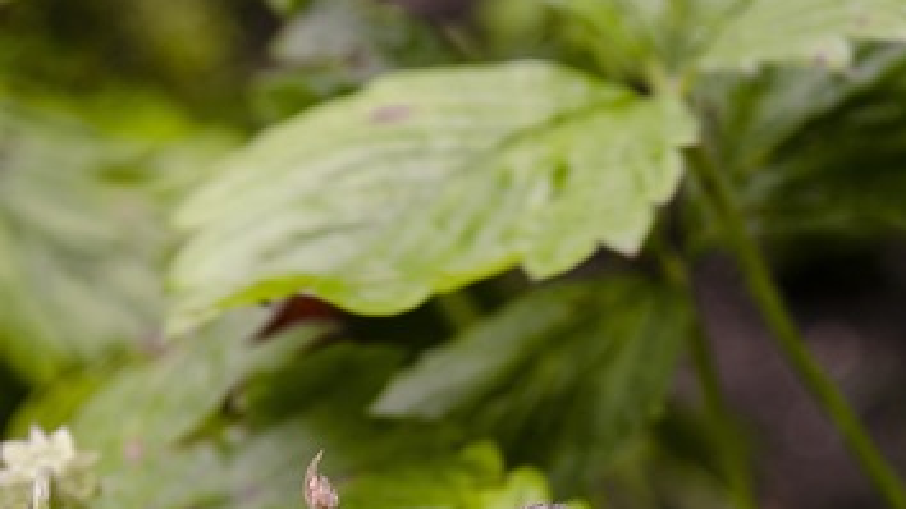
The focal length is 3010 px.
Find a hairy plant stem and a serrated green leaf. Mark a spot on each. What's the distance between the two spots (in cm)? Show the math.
Hairy plant stem: pixel (822, 382), depth ≈ 22.7 cm
Serrated green leaf: pixel (431, 190), depth ≈ 21.2 cm
Difference across the image ≈ 3.1 cm
Depth difference = 22.7 - 21.2 = 1.5 cm
Straight-line distance = √(difference across the image² + depth difference²) = √(3.1² + 1.5²) = 3.4 cm
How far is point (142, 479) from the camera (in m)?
0.22
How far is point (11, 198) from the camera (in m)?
0.28
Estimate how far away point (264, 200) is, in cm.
21.3
